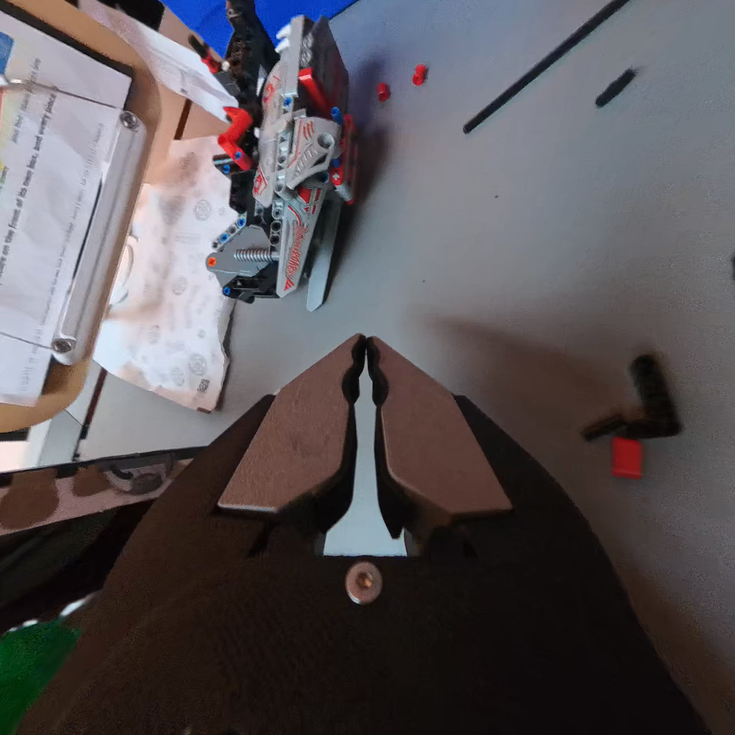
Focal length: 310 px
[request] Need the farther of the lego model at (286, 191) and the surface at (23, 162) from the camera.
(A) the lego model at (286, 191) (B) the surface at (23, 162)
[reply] B
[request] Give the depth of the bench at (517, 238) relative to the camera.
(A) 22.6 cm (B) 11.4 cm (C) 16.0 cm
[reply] C
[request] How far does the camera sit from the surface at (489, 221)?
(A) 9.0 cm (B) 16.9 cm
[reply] B
